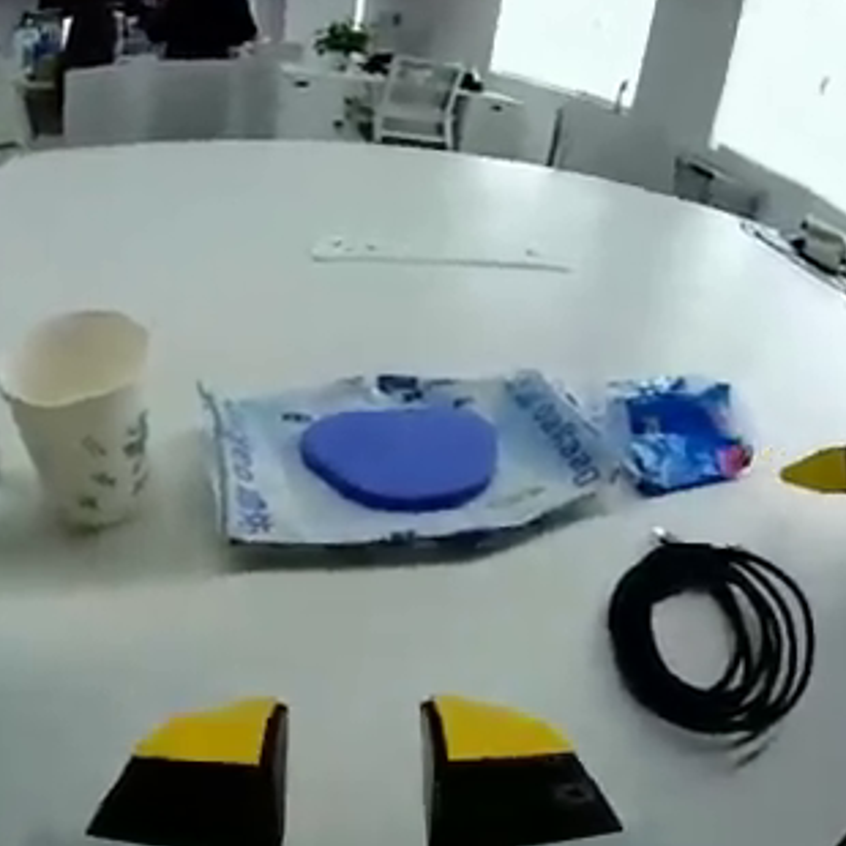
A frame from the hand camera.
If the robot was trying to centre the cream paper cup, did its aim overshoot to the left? no
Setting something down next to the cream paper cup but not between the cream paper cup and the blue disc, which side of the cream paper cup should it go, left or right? left
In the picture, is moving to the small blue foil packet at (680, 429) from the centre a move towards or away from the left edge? away from
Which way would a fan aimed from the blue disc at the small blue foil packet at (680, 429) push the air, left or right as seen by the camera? right
